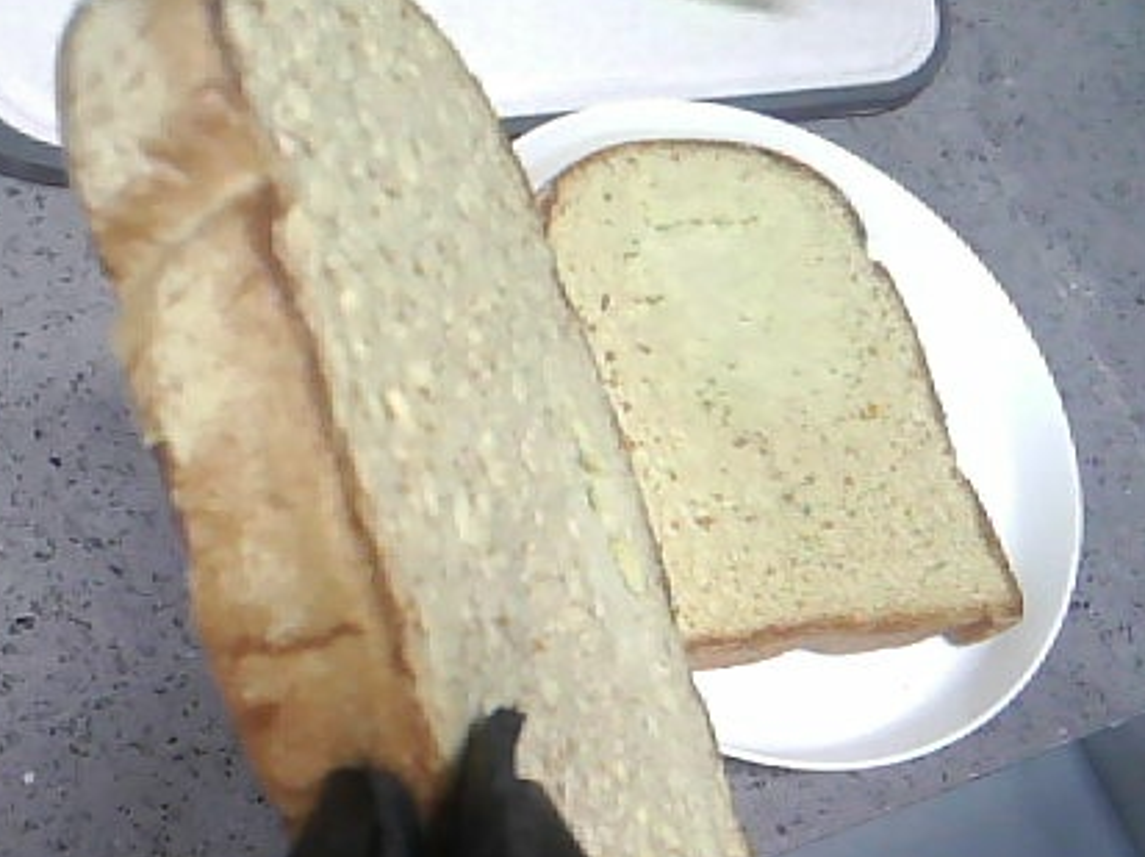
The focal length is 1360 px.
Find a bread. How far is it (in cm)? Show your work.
Pixel: (819, 522)
Edges: (693, 142), (862, 647)
Size in the image = √((862 − 693)² + (647 − 142)²) = 533 px
Physical size ≈ 13.5 cm
Depth = focal length × physical size / size in the image = 1360 × 13.5 / 533 = 34.4 cm
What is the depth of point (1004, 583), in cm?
33.8
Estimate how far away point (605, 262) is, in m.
0.33
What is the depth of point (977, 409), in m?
0.37
